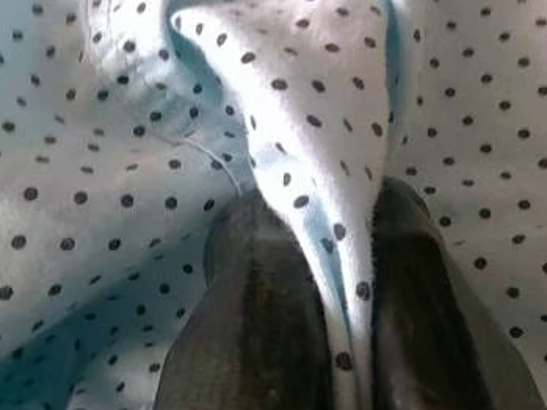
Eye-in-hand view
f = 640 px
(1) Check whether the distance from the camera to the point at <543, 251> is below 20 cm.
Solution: yes
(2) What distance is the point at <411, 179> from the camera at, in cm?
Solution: 10.4 cm
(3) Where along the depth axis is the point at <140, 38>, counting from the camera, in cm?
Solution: 10.4 cm
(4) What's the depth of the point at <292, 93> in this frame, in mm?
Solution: 76 mm
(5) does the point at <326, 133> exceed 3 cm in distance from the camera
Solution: yes
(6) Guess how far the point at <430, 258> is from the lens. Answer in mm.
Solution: 63 mm
